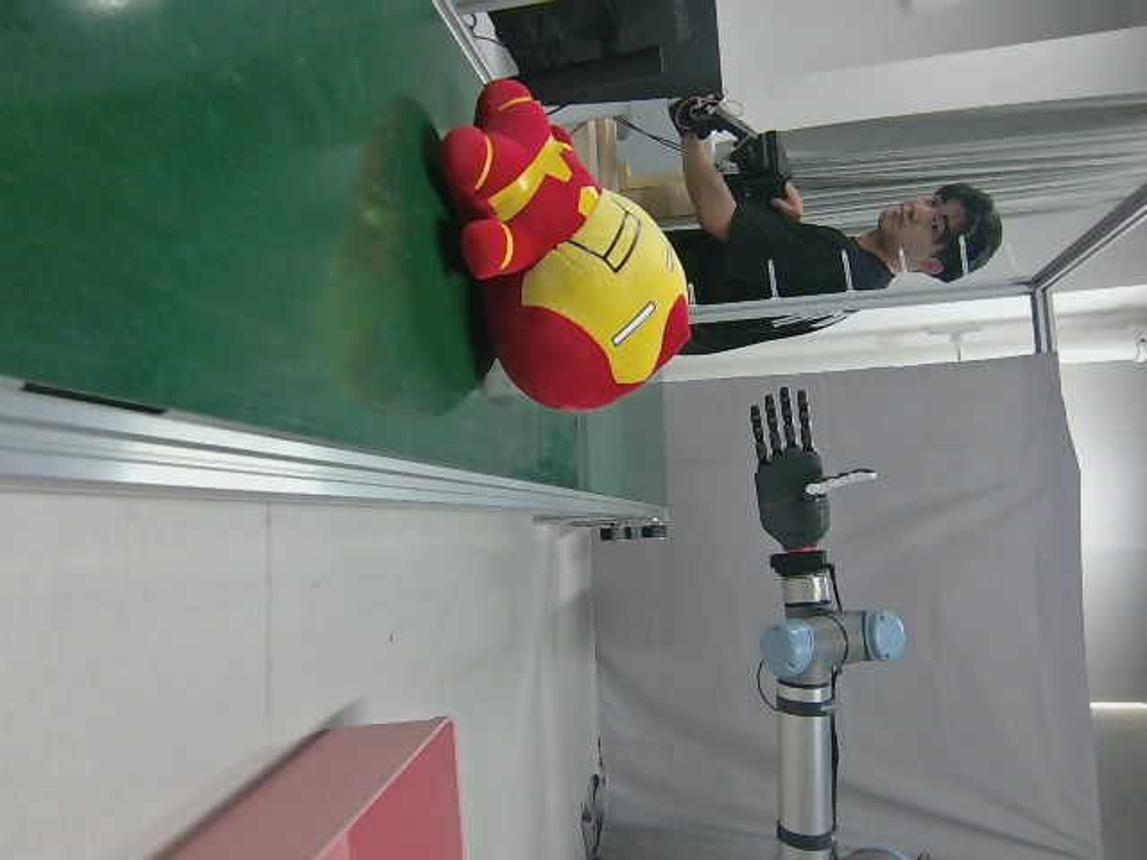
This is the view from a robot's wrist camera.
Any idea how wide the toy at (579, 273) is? 9.6 centimetres
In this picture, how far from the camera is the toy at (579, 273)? 45.2 centimetres
